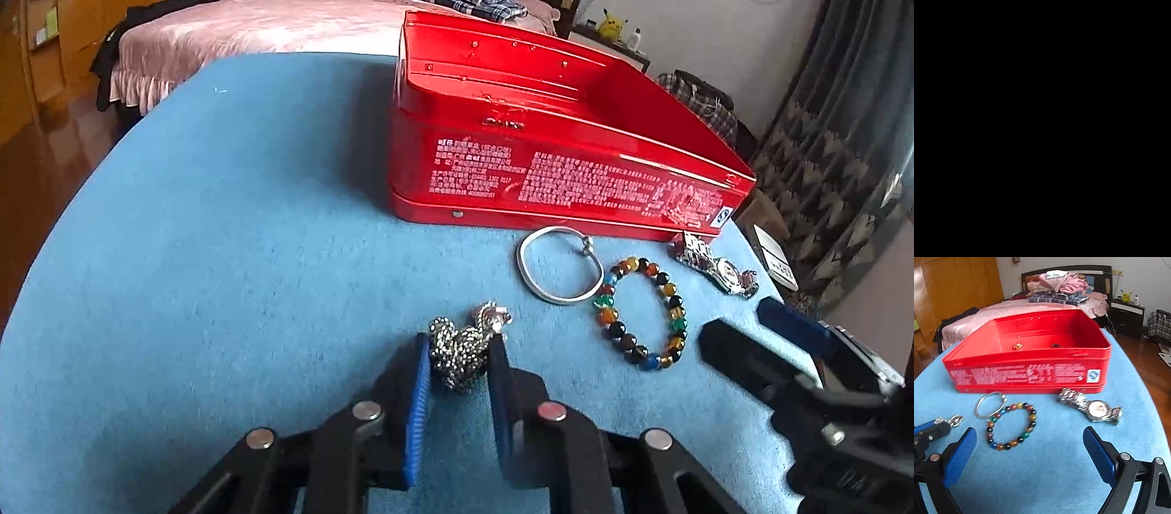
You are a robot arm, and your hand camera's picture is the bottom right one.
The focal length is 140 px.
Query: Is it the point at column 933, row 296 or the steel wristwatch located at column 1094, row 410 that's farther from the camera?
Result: The point at column 933, row 296
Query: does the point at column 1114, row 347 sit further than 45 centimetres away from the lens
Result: No
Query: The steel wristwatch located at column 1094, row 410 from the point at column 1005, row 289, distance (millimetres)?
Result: Roughly 3889 millimetres
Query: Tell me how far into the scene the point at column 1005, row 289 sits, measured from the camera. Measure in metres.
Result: Roughly 2.917 metres
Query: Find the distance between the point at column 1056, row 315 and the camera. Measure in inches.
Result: Roughly 12.6 inches
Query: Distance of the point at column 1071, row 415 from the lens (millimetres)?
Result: Roughly 162 millimetres
